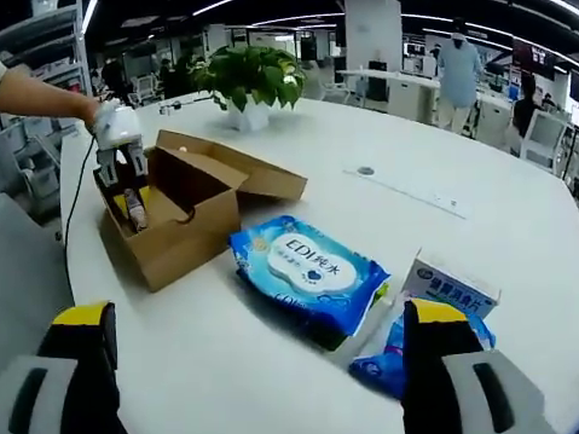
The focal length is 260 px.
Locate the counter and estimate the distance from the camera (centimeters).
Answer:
(233, 392), 19.8 centimeters

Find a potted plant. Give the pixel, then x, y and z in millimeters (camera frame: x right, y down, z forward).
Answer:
[252, 79], at (-105, -412, 679)

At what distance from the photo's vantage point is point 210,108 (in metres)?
1.182

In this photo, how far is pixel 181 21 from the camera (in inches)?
171.36

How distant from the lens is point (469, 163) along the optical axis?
613 mm

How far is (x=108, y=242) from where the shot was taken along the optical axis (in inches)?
14.14

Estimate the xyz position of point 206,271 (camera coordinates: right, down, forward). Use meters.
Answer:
(-0.111, 0.075, 0.326)

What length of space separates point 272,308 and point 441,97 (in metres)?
2.795

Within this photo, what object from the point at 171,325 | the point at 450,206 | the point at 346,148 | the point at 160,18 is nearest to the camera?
the point at 171,325

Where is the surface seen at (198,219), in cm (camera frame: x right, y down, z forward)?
(-11.0, 0.4, 29.8)

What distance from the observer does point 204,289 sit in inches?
11.83

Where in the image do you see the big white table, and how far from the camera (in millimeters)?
[271, 392], 201 millimeters

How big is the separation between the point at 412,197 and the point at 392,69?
211.99 inches

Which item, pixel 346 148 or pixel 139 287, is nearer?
pixel 139 287

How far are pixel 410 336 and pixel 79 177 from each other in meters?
0.857

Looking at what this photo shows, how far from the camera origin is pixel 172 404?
0.580 feet

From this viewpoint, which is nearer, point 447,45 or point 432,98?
point 447,45

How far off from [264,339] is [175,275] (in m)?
0.143

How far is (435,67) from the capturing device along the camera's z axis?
12.739 ft

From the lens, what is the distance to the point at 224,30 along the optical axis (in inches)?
188.63
